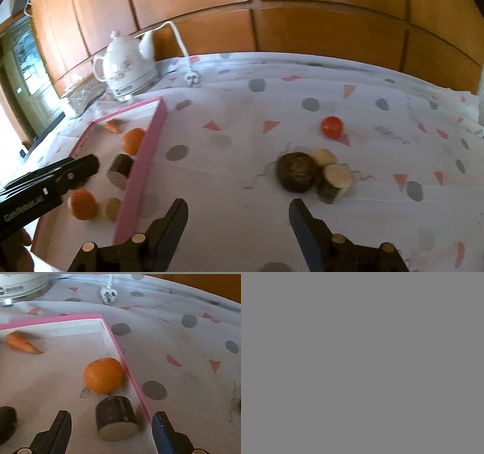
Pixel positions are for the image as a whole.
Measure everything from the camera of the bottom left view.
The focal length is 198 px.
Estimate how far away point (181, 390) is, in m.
0.234
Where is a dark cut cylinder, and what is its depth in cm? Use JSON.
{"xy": [116, 417], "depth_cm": 15.5}
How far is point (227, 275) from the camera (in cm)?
41.0
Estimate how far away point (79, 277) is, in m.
0.438
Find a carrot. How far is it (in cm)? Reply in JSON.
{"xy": [23, 342], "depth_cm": 24.4}
